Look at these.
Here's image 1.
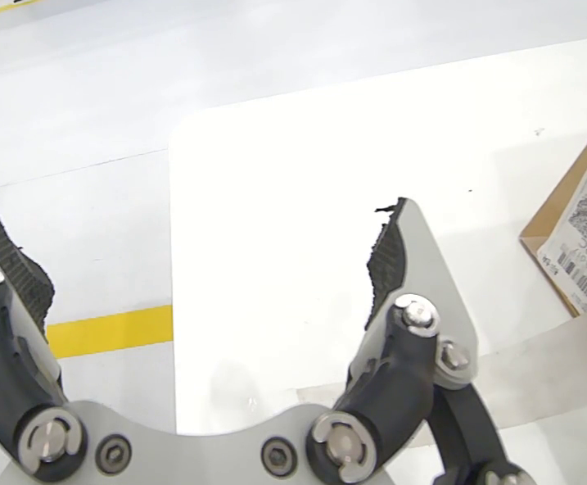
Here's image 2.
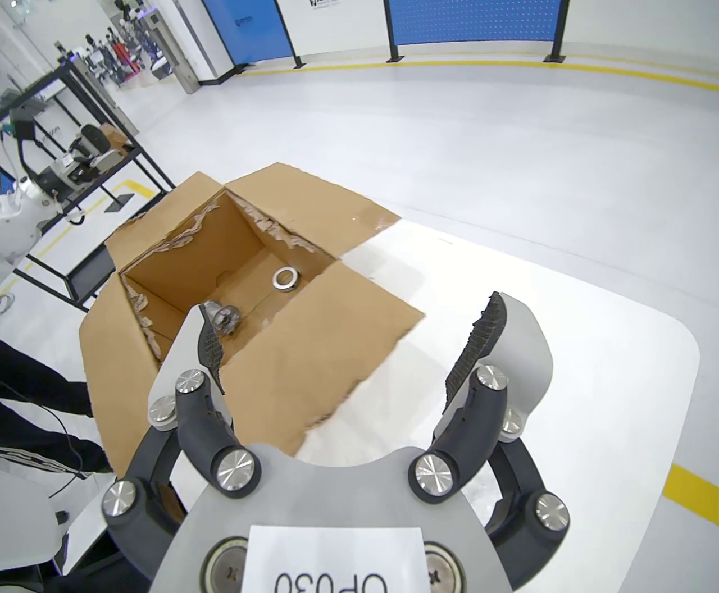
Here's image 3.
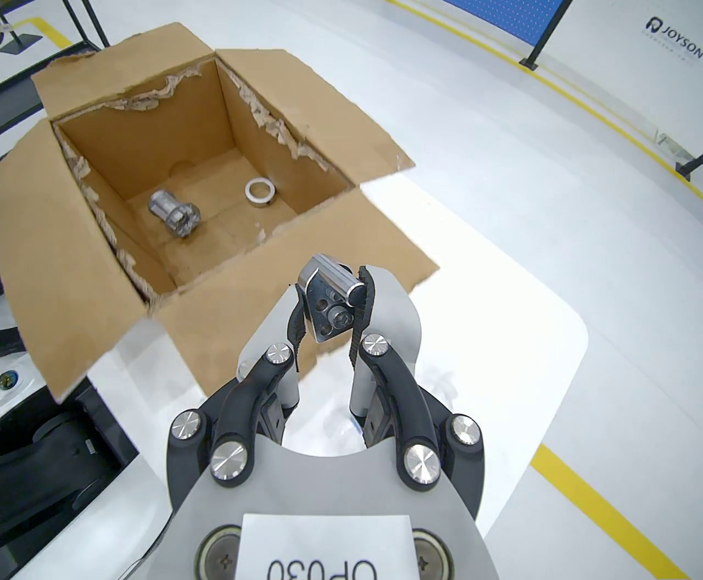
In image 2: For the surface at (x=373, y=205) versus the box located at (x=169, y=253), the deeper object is the box located at (x=169, y=253).
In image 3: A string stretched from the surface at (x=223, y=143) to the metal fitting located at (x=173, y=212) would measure 0.19 m.
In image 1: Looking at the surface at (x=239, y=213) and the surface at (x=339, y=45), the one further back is the surface at (x=339, y=45).
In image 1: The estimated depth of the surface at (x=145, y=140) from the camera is 1.35 m.
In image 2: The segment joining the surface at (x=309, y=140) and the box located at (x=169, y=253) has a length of 2.01 m.
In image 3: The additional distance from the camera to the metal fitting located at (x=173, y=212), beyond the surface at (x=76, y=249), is 0.14 m.
